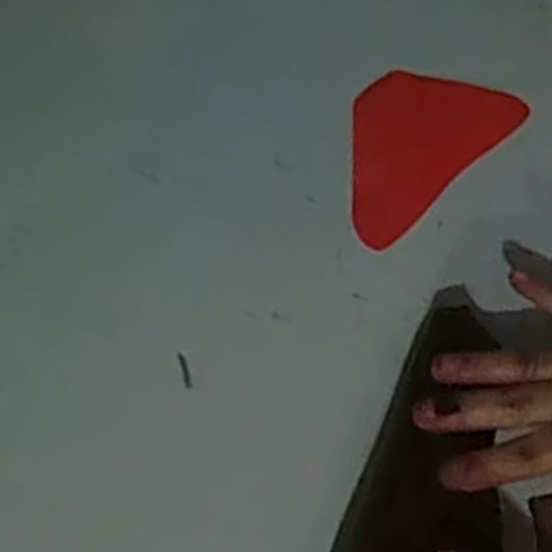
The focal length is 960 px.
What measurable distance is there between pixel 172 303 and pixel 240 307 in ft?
0.134

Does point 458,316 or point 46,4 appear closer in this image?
point 458,316

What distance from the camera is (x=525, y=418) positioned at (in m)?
0.499

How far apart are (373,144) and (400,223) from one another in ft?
0.185

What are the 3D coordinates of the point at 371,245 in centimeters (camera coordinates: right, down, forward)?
(6.0, -1.9, 60.1)

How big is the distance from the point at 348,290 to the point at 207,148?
0.138 metres

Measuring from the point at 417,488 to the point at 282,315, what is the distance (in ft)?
0.463

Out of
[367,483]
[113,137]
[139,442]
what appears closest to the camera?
[367,483]

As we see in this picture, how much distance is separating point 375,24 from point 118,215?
22.2 centimetres

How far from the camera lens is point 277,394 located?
1.922 ft

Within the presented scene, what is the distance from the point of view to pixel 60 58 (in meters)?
0.684

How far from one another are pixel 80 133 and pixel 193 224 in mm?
107

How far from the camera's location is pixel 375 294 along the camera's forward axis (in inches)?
23.34

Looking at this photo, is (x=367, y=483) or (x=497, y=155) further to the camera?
(x=497, y=155)

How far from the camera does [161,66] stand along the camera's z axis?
0.676 m

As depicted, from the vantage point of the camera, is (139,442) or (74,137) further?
(74,137)

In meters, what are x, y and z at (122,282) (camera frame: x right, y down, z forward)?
(-0.092, 0.002, 0.610)

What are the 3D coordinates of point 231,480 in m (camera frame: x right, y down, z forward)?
(-0.023, 0.115, 0.575)

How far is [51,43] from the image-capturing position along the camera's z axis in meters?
0.689

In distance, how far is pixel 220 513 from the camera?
570 millimetres

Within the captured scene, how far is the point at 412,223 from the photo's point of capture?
606mm

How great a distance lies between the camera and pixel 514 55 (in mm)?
645

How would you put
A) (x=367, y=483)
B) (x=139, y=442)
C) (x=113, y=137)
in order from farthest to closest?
(x=113, y=137) > (x=139, y=442) > (x=367, y=483)
